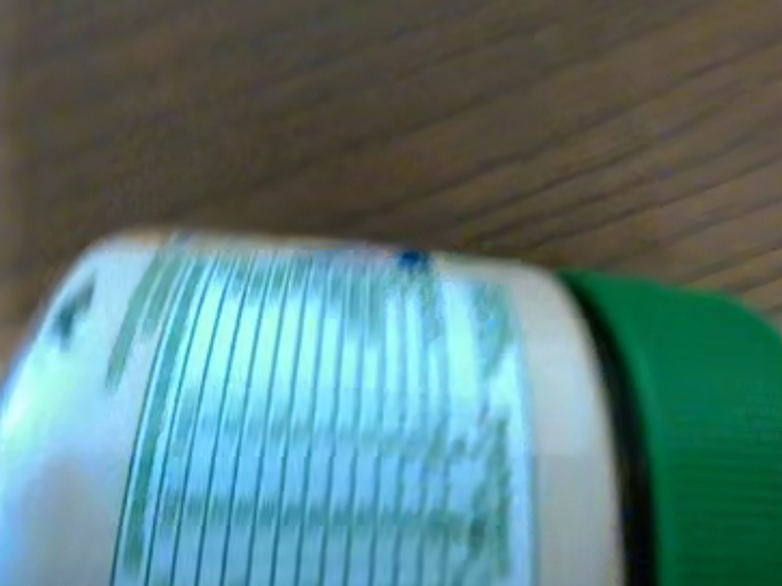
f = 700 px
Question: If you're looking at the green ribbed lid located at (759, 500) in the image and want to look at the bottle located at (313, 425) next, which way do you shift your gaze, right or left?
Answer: Left.

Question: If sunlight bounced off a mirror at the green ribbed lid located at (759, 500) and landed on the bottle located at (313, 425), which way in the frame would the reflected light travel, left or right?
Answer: Left.

